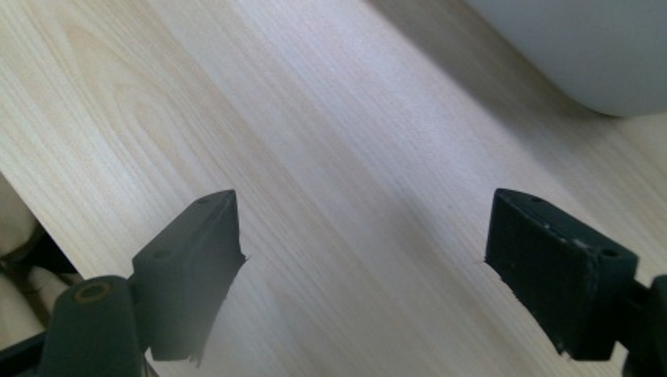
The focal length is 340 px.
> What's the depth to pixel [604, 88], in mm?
124 mm
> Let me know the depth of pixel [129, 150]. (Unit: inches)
6.4 in
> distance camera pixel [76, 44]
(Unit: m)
0.163 m
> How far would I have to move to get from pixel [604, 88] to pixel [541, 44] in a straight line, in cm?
2.8 cm
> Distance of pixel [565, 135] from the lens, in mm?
146 mm
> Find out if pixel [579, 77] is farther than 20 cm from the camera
no
